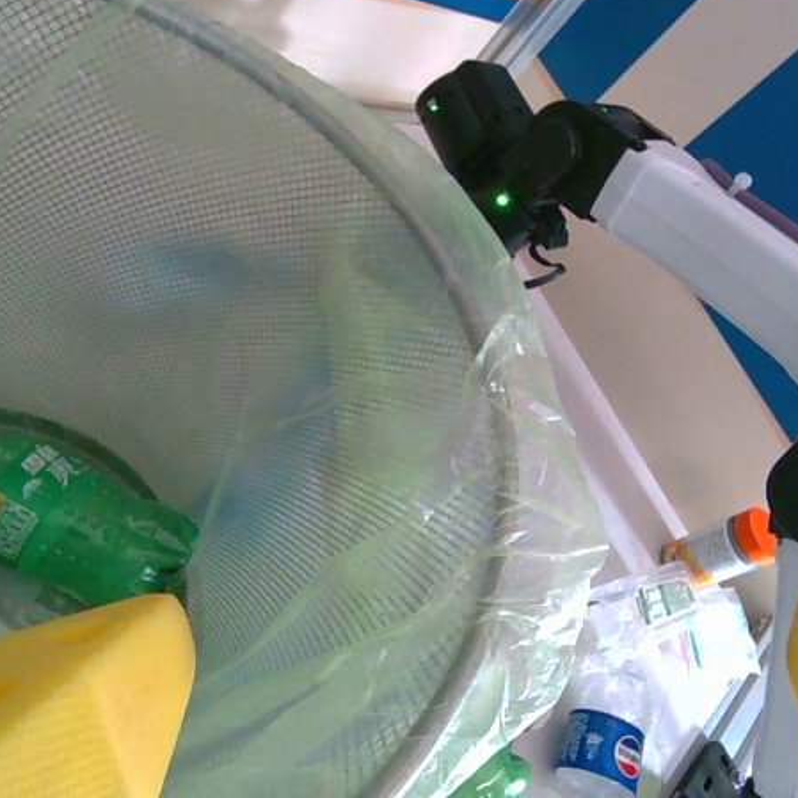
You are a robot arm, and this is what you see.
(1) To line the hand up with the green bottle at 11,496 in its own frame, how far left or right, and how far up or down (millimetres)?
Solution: It's 231 millimetres to the left and 130 millimetres down in the gripper's frame.
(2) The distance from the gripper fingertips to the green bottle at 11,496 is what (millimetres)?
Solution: About 336 millimetres from the green bottle at 11,496.
